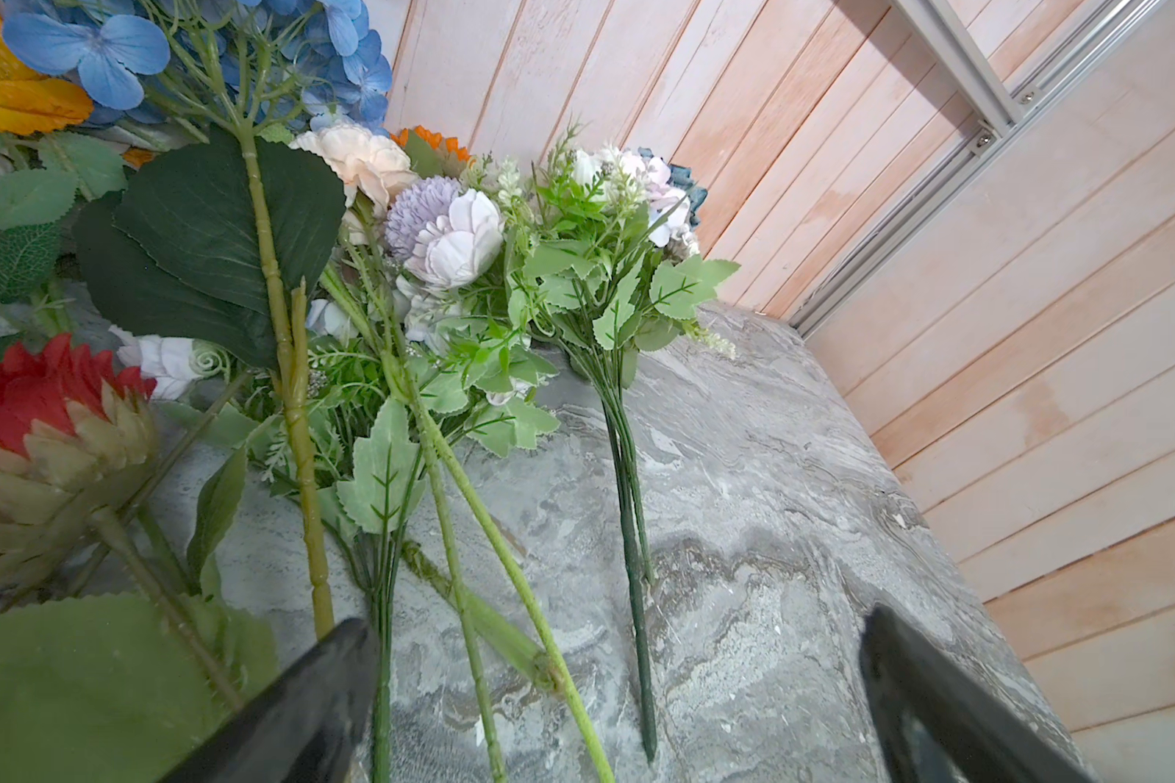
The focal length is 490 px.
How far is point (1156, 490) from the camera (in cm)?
54.3
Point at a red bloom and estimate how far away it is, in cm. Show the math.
Location: (37, 450)
Edge pixels: (39, 355), (39, 577)
Apparent size = 577 - 355 = 222 px
Actual size: about 7.3 cm
Distance = focal length * actual size / apparent size = 490 * 7.3 / 222 = 16.1 cm
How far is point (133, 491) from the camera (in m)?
0.19
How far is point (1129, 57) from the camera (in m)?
0.59
